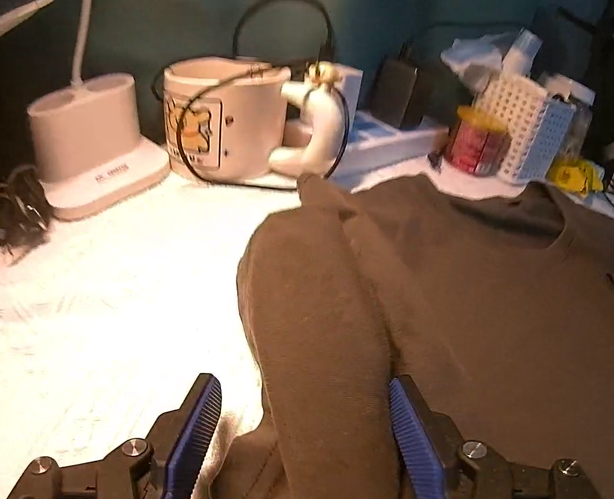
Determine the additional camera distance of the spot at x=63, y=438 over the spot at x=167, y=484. 4.2 cm
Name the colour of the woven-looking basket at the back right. white
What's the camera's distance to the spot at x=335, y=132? 23.3 cm
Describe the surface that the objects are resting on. a white tabletop
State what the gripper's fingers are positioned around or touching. dark brown fabric, likely a garment's sleeve
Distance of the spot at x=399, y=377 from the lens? 10.3 cm
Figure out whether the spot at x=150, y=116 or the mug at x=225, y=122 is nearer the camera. the mug at x=225, y=122
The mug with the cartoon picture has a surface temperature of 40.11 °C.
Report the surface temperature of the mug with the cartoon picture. 40.11 °C
